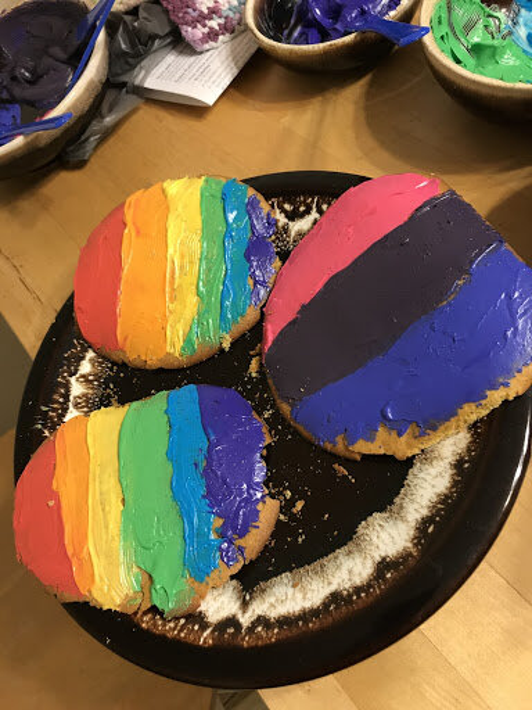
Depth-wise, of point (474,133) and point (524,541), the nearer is point (524,541).
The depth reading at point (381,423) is 16.9 inches.
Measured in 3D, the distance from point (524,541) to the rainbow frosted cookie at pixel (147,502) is 6.8 inches.
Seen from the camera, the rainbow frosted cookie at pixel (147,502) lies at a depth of 17.6 inches.
